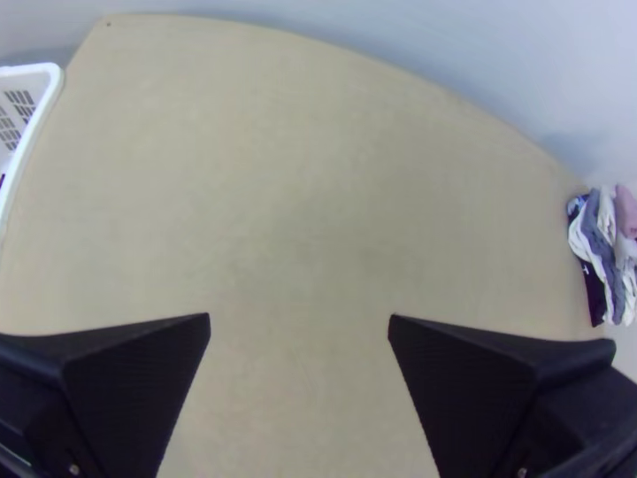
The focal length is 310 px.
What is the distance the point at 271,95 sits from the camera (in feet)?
1.111

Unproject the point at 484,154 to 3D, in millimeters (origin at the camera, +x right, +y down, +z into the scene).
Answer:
(280, -142, 446)

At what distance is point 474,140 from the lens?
0.445m

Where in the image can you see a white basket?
(40, 111)

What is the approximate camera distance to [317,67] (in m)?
0.372

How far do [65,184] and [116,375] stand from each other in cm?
31.0

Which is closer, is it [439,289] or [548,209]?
[439,289]

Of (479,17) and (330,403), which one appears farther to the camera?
(479,17)

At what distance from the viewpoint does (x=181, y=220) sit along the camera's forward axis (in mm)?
276

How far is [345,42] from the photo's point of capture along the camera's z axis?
15.95 inches

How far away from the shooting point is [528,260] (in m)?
0.432

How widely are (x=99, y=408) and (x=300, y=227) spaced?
276mm

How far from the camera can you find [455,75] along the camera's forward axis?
44.6cm

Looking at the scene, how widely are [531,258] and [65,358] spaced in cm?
57.6

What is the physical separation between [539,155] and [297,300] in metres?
0.613

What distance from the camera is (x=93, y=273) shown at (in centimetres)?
23.6

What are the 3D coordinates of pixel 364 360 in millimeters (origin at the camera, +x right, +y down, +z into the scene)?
(50, 128, 304)

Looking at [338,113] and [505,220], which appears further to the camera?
[505,220]
